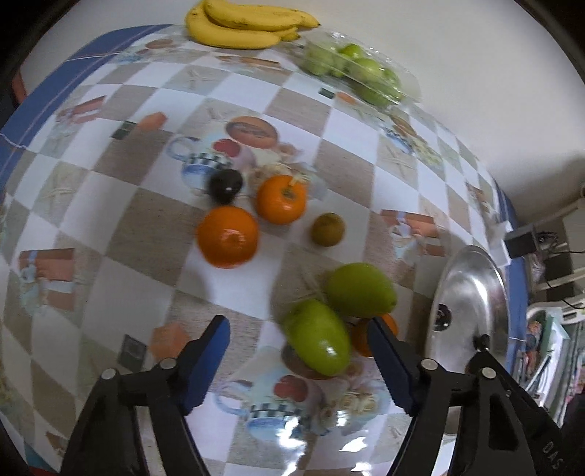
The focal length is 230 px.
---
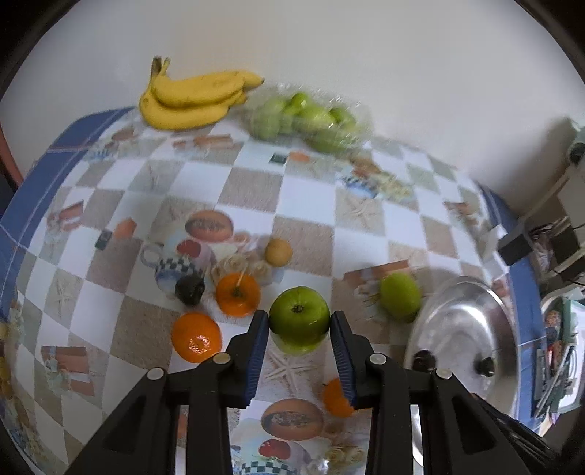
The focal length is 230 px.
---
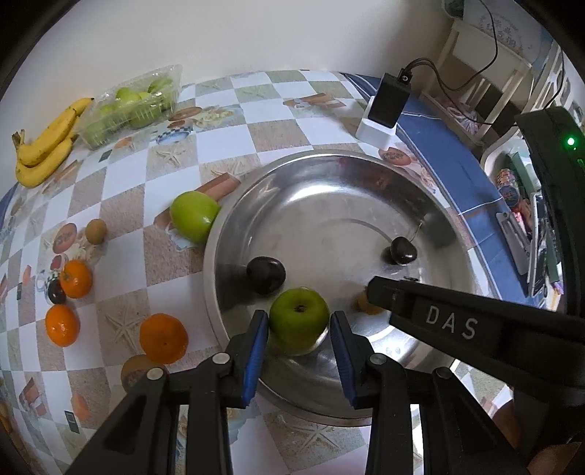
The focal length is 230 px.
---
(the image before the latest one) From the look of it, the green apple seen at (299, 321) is 11.2 cm from the camera.
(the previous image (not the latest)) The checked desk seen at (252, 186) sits 25.4 cm from the camera.
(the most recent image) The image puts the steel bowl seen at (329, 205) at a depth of 21.3 cm.
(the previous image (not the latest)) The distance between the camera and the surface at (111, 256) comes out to 18.3 cm.
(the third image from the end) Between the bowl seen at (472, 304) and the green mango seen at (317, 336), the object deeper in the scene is the bowl.
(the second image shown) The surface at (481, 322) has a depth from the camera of 22.4 cm.
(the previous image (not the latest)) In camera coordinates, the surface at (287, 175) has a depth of 27.1 cm.
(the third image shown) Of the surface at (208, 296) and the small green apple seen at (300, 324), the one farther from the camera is the surface at (208, 296).
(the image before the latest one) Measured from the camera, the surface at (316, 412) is 16.0 cm away.
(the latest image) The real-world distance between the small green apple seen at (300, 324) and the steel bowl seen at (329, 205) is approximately 13.6 cm.
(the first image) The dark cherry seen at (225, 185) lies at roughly 14.8 cm from the camera.
